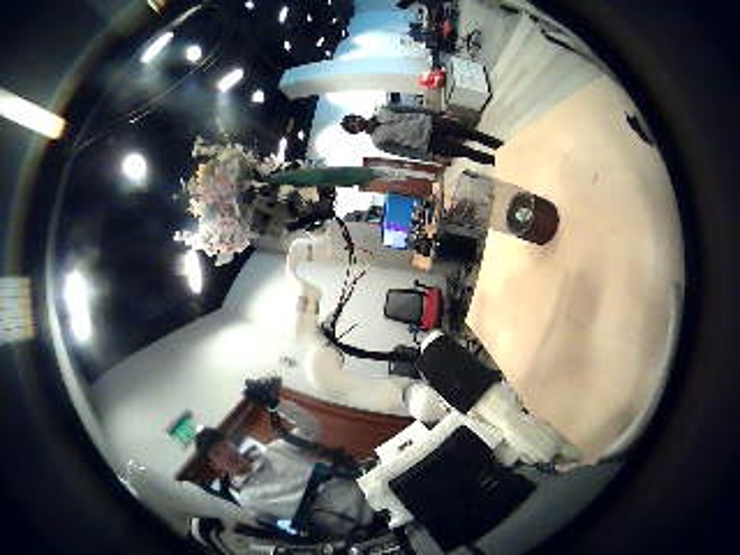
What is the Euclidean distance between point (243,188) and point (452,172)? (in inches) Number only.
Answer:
143.0
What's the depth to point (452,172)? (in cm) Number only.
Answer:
282.6
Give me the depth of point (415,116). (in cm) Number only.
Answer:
109.3
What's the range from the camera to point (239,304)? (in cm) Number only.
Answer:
228.4
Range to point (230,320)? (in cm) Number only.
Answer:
203.9
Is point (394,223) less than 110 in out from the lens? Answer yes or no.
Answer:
Yes.
